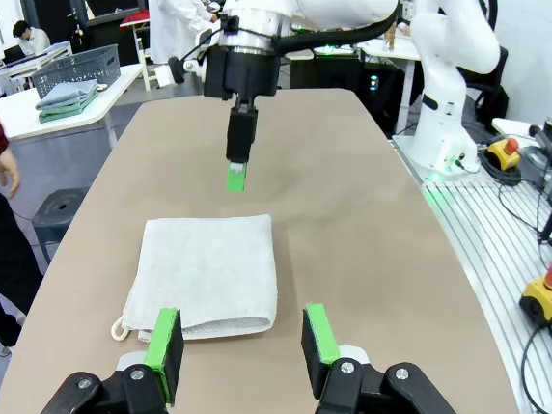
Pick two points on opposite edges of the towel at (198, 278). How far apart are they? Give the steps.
True span ≈ 18.2 cm
Edge pixels: (134, 280), (275, 276)
Span in pixels = sqrt((275 - 134)^2 + (280 - 276)^2) = 141 px
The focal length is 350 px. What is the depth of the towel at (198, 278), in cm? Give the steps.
Depth = focal length * true span / span in pixels = 350 * 18.2 / 141 = 45.2 cm
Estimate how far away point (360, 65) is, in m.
1.72
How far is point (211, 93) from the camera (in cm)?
40.7
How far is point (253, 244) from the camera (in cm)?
47.5
